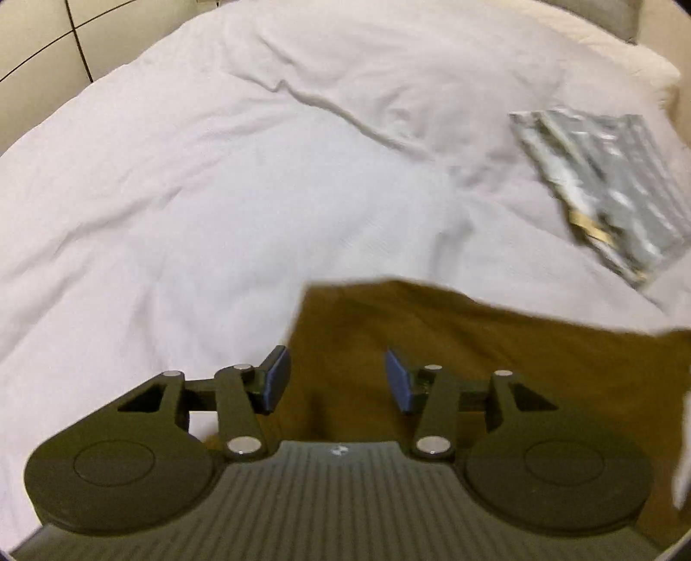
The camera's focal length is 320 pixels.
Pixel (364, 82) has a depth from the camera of 36.1 cm.
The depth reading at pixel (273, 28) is 44.8 cm.
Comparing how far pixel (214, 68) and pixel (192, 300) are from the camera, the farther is pixel (214, 68).
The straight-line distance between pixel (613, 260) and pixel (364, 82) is 35.8 cm.
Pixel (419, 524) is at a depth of 4.2 cm.
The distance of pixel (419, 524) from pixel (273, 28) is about 65.6 cm.
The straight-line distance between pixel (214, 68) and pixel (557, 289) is 59.4 cm.
